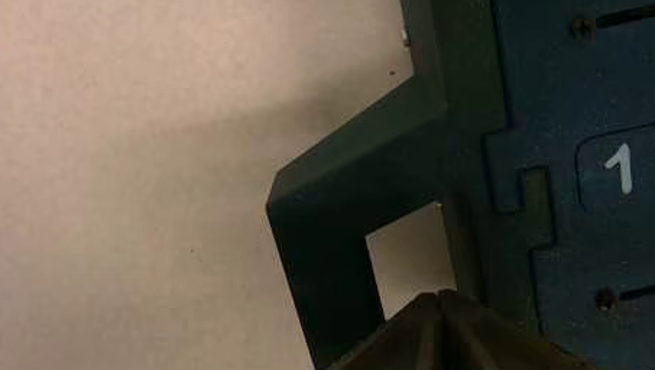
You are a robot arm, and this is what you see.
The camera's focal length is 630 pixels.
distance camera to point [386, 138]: 107 millimeters
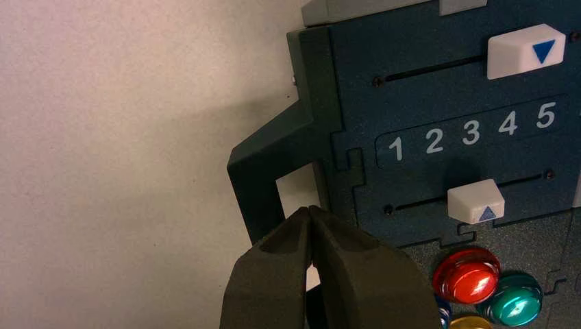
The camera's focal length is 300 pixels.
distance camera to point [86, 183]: 204 millimeters
